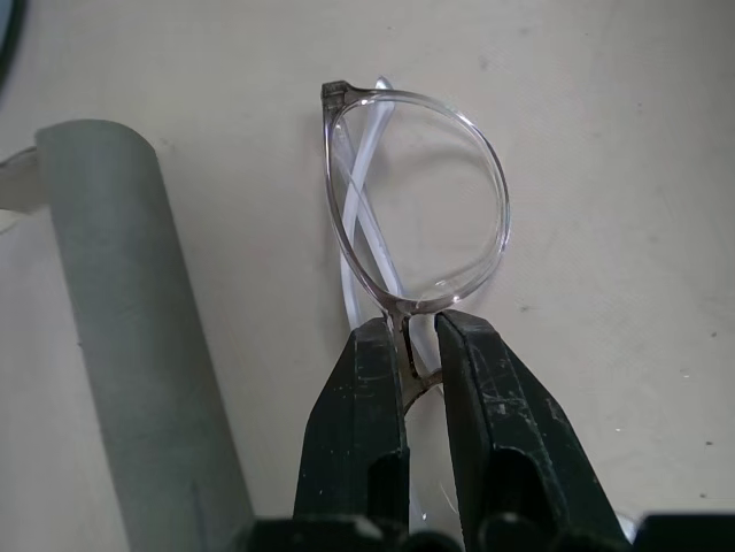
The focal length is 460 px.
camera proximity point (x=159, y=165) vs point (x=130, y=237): point (x=130, y=237)
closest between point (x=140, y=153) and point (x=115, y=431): point (x=115, y=431)
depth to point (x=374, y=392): 7.1 centimetres
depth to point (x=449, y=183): 12.3 centimetres
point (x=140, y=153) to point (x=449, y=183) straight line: 9.0 centimetres
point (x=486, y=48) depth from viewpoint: 12.9 centimetres
